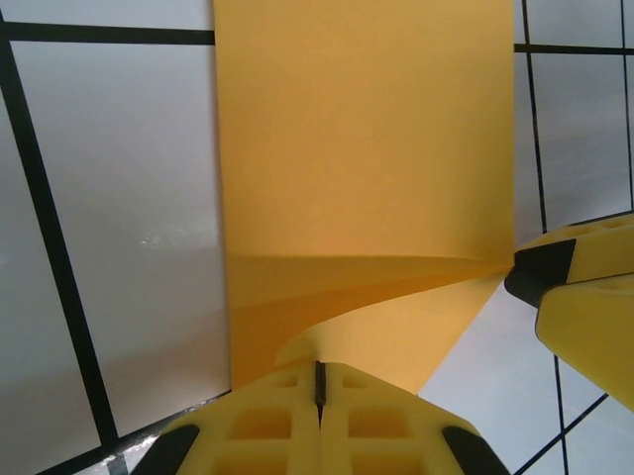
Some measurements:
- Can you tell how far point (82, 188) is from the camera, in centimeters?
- 9.3 centimeters
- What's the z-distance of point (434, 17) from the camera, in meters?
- 0.148 meters
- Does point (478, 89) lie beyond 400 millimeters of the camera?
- nope
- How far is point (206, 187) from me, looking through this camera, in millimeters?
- 108 millimeters
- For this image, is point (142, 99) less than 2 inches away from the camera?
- nope
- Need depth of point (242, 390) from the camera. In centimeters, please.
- 7.7 centimeters
